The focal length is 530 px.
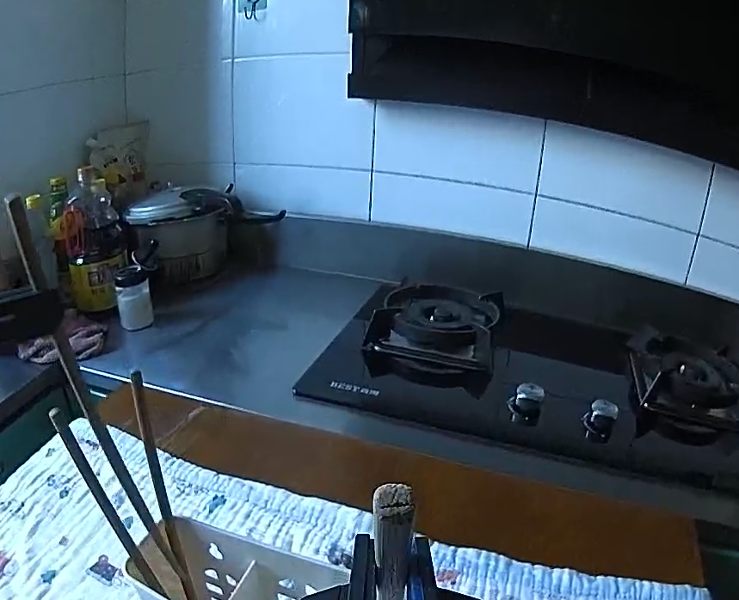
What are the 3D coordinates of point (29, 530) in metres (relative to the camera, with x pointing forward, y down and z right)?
(0.440, 0.222, -0.368)

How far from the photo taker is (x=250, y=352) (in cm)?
83.0

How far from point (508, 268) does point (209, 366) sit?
587mm

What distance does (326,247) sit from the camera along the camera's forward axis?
1.131 meters

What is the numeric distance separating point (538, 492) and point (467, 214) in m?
0.628

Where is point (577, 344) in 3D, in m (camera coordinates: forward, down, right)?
(0.896, 0.068, 0.370)

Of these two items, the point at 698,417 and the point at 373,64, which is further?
the point at 373,64

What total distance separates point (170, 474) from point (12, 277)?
606mm

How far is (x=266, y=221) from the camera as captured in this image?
1.068 meters

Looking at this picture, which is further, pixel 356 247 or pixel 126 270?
pixel 356 247

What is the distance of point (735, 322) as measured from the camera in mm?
874

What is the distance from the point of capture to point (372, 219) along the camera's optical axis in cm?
110.6

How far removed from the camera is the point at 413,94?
91.9 centimetres

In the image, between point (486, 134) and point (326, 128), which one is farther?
point (326, 128)

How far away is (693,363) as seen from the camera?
2.488 feet

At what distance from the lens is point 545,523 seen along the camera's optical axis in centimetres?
49.3

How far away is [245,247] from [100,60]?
609 millimetres

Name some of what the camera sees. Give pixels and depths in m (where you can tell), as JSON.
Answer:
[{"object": "gas hob", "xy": [539, 376]}, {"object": "wooden table", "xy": [470, 478], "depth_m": 0.559}]
